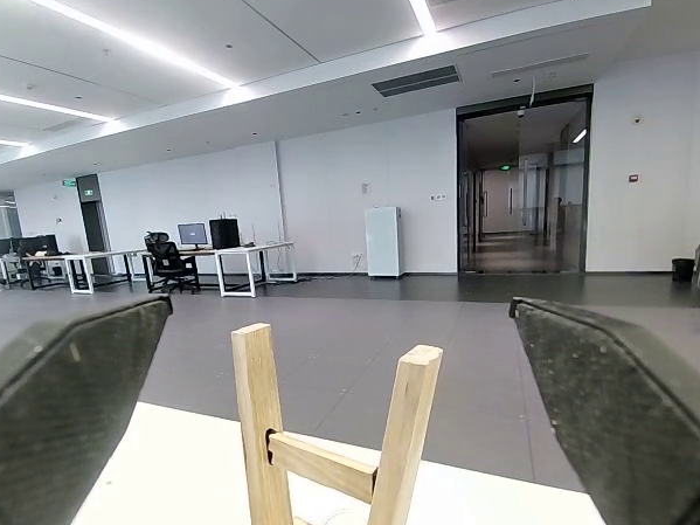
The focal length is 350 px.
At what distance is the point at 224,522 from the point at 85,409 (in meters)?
0.413

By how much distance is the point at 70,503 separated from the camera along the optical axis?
5.7cm

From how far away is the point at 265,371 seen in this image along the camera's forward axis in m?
0.255

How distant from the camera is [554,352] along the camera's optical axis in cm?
7.7

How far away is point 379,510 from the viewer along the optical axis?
203mm

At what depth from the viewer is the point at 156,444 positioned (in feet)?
1.690

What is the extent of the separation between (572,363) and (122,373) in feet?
0.307

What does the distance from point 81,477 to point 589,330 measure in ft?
0.318

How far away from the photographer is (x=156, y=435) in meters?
0.539

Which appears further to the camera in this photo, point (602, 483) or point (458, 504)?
point (458, 504)

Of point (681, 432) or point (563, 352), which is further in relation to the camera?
point (563, 352)

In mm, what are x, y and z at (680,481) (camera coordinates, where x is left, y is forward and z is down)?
(-46, 47, 30)

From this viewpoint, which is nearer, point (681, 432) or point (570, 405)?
point (681, 432)

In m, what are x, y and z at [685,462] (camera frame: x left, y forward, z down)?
(-0.046, 0.047, 0.027)

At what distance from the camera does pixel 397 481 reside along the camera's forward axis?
20.0cm

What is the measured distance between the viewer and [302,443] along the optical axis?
0.238 m

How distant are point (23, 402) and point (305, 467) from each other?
216 millimetres

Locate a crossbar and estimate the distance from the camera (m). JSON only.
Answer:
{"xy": [323, 462], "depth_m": 0.225}
